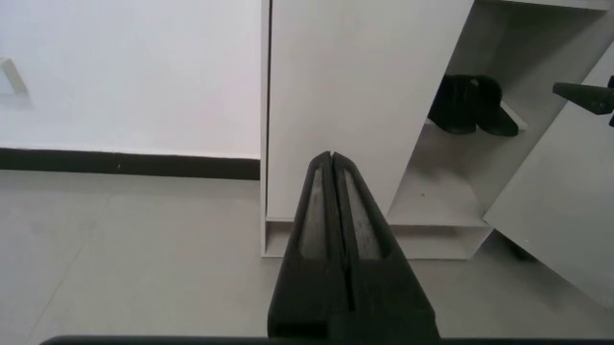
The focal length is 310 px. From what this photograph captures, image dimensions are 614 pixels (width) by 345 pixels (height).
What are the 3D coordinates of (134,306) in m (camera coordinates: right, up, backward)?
(-0.233, -0.179, -0.421)

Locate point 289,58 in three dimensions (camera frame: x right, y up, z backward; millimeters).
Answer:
(-14, 109, -285)

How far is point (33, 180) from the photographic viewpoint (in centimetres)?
54.6

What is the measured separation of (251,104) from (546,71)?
412mm

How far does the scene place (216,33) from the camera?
44.4 centimetres

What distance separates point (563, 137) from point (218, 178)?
0.53 meters

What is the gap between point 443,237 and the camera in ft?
1.81

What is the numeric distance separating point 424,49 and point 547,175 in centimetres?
24.2

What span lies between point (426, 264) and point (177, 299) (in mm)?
403

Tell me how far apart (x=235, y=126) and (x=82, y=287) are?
330 mm

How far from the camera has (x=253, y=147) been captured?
566 mm

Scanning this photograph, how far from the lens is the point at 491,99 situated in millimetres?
391

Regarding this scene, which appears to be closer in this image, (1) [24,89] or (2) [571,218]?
(2) [571,218]

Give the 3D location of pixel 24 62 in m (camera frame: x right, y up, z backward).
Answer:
(-0.413, 0.168, -0.451)

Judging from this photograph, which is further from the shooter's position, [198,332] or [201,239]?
[201,239]

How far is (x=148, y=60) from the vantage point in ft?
1.52

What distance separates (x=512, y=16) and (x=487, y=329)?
1.508 feet

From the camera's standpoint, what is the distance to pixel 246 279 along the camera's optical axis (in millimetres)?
467

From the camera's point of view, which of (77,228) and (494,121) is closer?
(494,121)

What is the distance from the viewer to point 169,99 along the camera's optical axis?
1.638 feet

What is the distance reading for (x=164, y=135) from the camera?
0.54m
